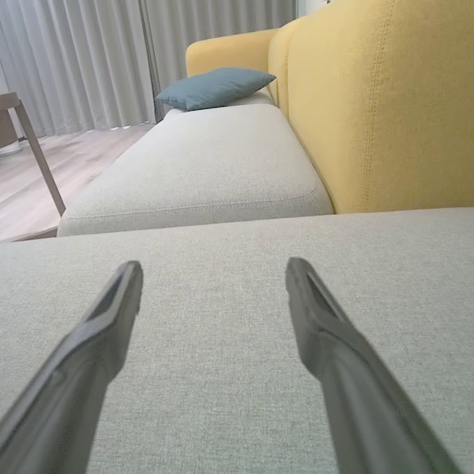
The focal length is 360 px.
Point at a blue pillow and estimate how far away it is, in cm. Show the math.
Location: (206, 91)
Edges: (167, 103), (267, 73)
Size in the image = √((267 − 167)² + (103 − 73)²) = 104 px
Physical size ≈ 51.7 cm
Depth = focal length × physical size / size in the image = 360 × 51.7 / 104 = 179.0 cm
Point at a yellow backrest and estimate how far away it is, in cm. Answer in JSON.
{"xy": [428, 82], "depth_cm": 48.4}
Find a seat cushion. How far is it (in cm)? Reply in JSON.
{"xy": [216, 168], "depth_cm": 75.6}
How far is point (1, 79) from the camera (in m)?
3.65
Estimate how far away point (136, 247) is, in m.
0.46
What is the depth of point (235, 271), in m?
0.37
